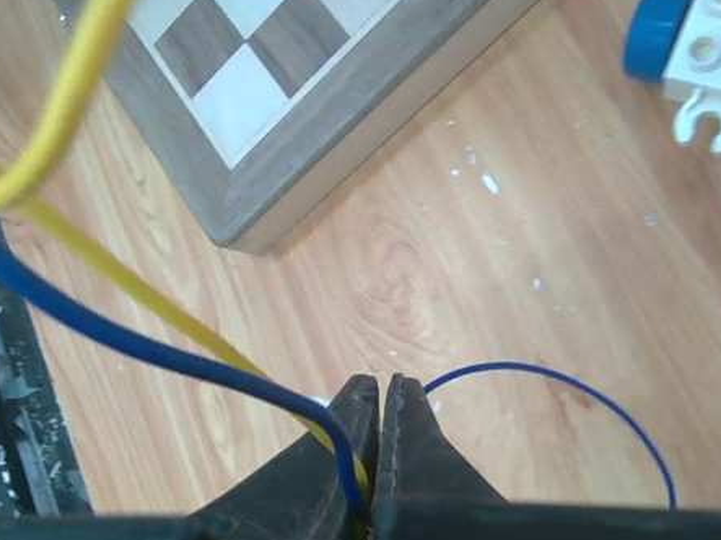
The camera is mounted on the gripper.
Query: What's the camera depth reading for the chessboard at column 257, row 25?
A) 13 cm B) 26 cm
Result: B
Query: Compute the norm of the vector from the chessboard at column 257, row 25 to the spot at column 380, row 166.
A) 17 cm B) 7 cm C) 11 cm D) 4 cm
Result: B
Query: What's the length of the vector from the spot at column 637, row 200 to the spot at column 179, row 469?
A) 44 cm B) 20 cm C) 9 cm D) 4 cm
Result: B
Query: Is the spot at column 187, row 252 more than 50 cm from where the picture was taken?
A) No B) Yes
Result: A
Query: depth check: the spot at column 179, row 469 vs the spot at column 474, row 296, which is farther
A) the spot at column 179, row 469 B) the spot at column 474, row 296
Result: A
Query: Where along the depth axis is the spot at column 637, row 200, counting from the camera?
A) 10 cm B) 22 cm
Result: B
